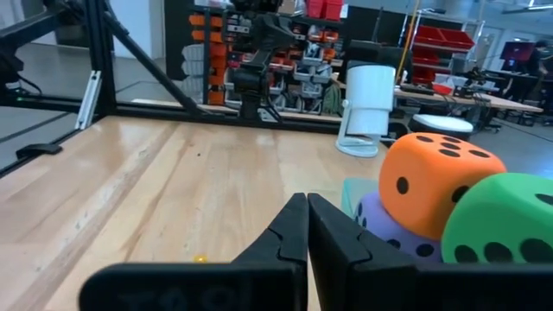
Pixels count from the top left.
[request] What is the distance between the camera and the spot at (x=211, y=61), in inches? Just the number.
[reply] 100.3
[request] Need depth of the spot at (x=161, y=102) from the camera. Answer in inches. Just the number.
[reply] 31.8
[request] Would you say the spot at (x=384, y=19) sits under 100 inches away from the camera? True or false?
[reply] False
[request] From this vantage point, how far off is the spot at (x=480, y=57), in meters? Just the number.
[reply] 4.697
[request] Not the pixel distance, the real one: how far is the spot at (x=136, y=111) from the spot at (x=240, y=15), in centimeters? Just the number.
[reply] 38.0
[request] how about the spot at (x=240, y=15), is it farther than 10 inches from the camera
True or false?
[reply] True
